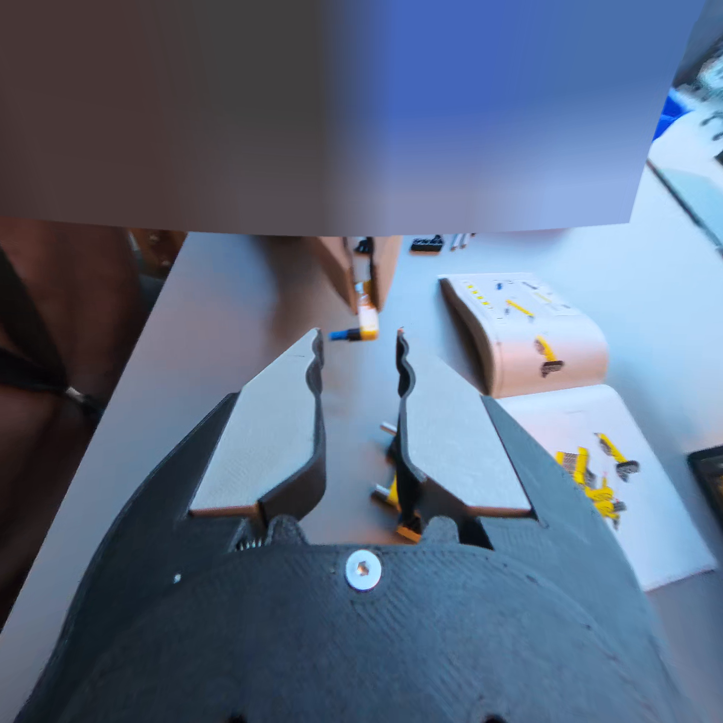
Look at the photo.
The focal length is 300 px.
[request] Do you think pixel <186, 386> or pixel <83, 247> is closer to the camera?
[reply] pixel <186, 386>
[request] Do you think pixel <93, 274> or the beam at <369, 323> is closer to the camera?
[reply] beam at <369, 323>
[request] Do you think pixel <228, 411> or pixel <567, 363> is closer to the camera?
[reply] pixel <228, 411>
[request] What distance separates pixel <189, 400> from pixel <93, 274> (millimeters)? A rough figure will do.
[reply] 141
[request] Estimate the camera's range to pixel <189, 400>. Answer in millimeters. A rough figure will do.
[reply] 179
